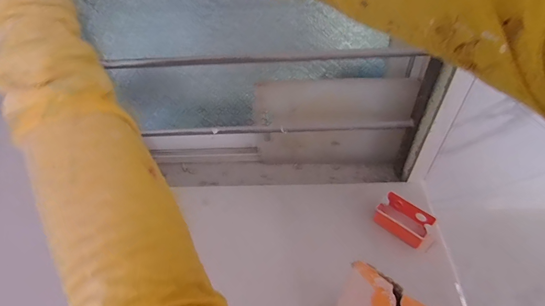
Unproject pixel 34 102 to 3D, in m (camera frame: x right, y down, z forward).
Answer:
(-0.143, -0.030, 0.191)

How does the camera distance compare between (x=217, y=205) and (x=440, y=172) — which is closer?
(x=217, y=205)

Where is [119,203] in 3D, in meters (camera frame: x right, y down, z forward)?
(-0.098, 0.032, 0.204)

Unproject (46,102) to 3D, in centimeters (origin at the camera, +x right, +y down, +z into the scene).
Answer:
(-13.6, -3.0, 19.2)

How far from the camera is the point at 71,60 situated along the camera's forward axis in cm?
20.3

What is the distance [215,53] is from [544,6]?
1.967 ft

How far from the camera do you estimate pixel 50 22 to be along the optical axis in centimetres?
19.6

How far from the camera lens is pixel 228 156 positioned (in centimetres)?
87.7

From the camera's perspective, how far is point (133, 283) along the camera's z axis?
0.648 ft

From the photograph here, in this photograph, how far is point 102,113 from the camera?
21.4 cm

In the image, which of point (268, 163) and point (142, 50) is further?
point (268, 163)

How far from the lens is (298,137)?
0.799 metres

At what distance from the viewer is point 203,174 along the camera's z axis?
0.859 m

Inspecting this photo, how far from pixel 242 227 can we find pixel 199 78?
1.217ft

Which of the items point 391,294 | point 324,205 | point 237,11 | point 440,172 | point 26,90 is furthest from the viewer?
point 440,172

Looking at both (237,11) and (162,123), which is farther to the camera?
(162,123)

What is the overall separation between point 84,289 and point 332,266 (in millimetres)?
513

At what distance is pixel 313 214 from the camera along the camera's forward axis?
2.188ft

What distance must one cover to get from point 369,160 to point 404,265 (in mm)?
288

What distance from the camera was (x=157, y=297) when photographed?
202 millimetres

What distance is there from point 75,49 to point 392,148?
751 millimetres

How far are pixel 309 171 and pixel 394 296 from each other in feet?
1.457

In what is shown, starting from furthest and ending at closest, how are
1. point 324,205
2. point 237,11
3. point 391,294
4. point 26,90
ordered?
point 324,205 > point 237,11 > point 391,294 > point 26,90
